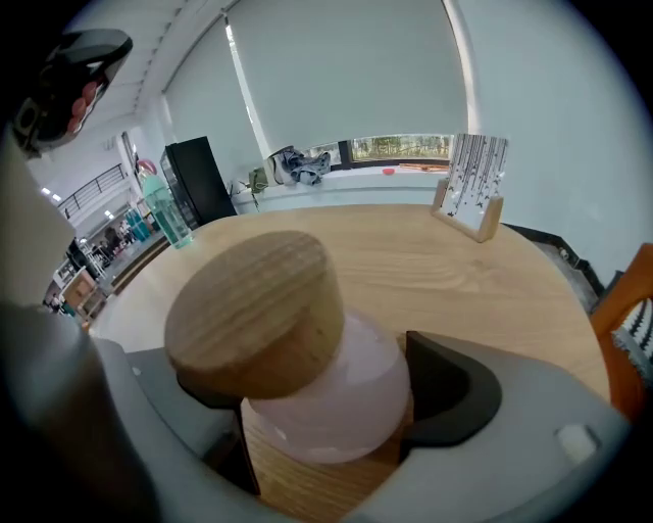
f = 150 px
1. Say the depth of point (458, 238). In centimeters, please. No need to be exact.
17cm
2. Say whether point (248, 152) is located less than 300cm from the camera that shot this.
yes
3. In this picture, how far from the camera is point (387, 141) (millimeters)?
1048mm
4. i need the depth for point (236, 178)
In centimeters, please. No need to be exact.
164cm
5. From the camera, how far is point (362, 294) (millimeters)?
137mm
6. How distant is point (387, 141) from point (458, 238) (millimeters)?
1322mm
